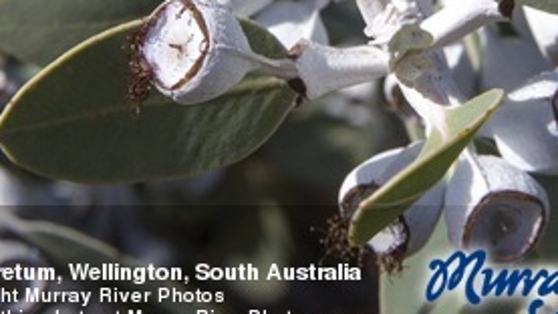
### From this photo, how wide is the grey-green leaf near (121, 135), in millimetres? Answer in a sentence.
The physical width of the grey-green leaf near (121, 135) comes out to 17 mm.

### Quick one: depth of the white powdery bud near (196, 51), in millimetres? Answer in a sentence.
The white powdery bud near (196, 51) appears at a camera distance of 206 mm.

### What is the true 3D distance from the white powdery bud near (196, 51) to the grey-green leaf near (121, 135), in millimetres? Answer in a sentence.
The actual distance between the white powdery bud near (196, 51) and the grey-green leaf near (121, 135) is close to 24 mm.

